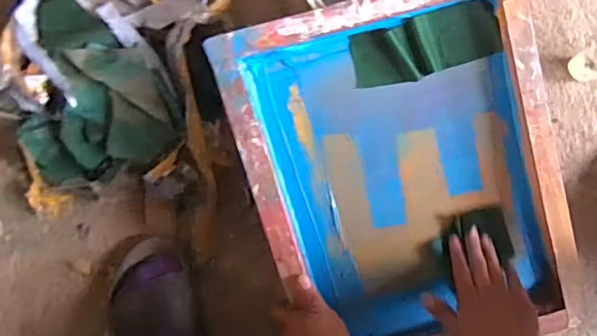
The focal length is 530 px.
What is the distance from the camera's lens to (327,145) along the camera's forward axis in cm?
66.0

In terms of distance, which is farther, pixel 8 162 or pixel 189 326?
pixel 8 162

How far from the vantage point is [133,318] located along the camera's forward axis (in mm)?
714

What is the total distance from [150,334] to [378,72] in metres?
0.438

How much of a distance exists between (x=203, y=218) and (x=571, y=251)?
1.555 feet

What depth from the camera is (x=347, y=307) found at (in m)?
0.669

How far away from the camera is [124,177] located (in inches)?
29.73

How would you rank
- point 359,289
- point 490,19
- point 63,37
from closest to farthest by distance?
point 490,19
point 359,289
point 63,37

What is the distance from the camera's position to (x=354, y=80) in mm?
640

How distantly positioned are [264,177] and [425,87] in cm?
21.9

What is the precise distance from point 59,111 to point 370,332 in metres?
0.482

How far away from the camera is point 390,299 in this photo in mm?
666

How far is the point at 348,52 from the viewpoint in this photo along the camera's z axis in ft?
2.081

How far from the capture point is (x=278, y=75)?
643 mm

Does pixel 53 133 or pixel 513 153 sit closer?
pixel 513 153

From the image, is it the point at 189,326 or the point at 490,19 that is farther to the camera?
the point at 189,326

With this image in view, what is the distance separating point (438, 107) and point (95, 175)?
45.9cm

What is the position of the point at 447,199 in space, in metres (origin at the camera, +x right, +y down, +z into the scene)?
(0.190, 0.040, 0.657)

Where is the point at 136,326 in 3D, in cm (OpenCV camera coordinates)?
(-20.4, 20.4, 70.9)

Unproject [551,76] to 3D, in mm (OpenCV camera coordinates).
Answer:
(354, -129, 713)

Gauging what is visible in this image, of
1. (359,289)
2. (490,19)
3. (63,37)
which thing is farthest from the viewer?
(63,37)

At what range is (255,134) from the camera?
624 mm

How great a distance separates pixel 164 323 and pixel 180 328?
22 millimetres
